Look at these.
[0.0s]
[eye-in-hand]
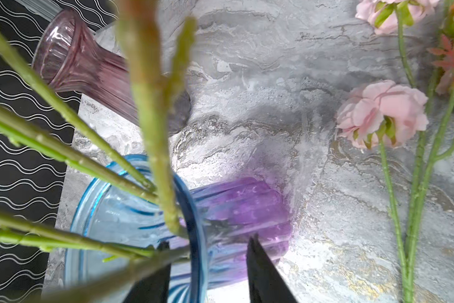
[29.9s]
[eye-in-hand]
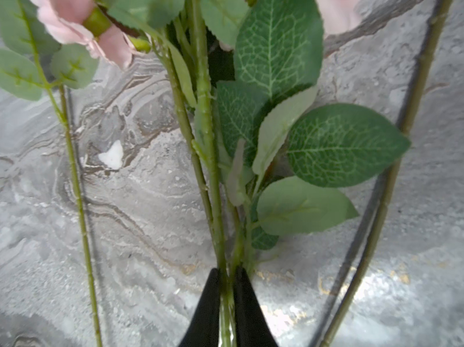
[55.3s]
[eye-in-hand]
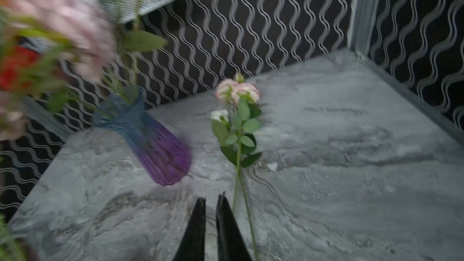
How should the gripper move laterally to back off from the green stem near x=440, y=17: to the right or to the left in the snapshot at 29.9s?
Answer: left
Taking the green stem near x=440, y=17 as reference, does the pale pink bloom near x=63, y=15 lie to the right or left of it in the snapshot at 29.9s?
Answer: left
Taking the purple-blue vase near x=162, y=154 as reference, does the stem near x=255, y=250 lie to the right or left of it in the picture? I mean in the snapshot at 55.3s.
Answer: right
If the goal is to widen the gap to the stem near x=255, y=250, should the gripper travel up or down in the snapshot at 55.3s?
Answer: up
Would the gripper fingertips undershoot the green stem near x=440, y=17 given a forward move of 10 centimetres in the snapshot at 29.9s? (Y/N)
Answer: N
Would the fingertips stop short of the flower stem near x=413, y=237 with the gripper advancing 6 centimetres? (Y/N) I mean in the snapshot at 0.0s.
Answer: Y
